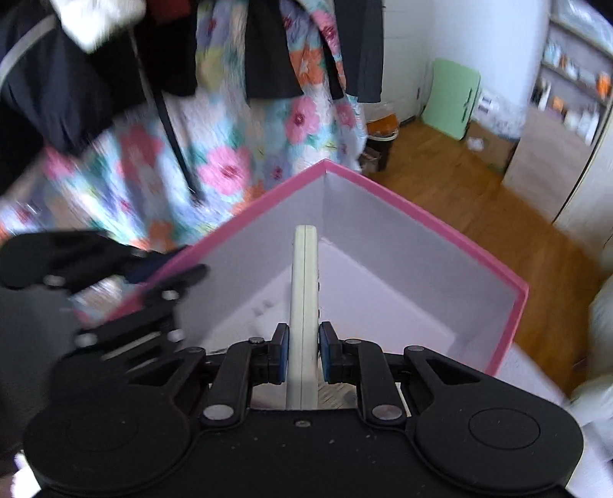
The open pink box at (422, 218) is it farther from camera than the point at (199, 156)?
No
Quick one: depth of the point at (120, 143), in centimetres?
52.1
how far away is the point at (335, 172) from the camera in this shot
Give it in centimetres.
24.1
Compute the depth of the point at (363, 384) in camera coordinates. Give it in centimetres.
6.9
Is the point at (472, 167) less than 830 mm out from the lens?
No
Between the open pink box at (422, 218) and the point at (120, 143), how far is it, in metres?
0.653
